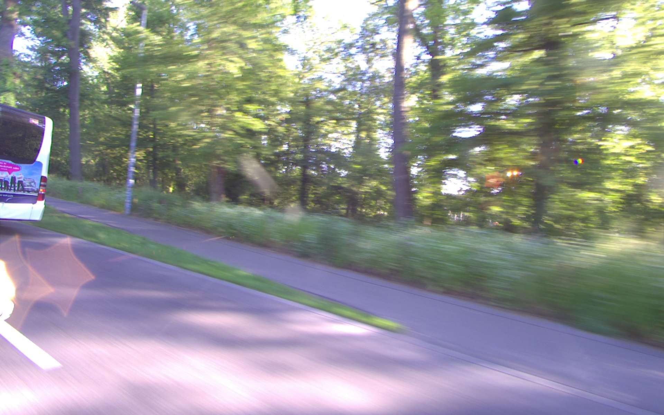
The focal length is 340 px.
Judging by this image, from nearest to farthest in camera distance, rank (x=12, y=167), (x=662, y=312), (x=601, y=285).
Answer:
(x=662, y=312)
(x=601, y=285)
(x=12, y=167)

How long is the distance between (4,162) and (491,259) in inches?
395

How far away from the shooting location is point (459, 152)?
9040 mm

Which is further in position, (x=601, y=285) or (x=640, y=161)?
(x=640, y=161)

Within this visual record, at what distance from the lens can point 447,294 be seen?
691 cm

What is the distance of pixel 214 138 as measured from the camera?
11539mm

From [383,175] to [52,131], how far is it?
11.5 meters

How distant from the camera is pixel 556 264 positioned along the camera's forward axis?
6.38 metres

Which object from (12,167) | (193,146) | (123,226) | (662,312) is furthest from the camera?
(193,146)

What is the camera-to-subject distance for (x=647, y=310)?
5.30 m

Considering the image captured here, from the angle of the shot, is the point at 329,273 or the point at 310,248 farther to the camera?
the point at 310,248

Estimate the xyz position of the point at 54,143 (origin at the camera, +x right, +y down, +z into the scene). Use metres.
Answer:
(-6.30, -1.59, 7.71)

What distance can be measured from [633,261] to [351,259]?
17.5ft

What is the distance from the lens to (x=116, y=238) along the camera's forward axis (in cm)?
921

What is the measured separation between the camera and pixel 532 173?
9349mm

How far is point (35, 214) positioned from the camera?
687 cm

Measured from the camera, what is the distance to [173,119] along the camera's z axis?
37.0 ft

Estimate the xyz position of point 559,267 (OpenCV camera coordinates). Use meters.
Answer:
(4.28, 0.92, 6.48)

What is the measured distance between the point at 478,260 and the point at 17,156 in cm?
974

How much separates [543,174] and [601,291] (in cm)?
426

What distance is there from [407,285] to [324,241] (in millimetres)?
2465

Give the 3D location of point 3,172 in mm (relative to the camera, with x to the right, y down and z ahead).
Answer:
(-6875, -890, 7108)

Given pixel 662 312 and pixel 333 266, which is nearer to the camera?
pixel 662 312
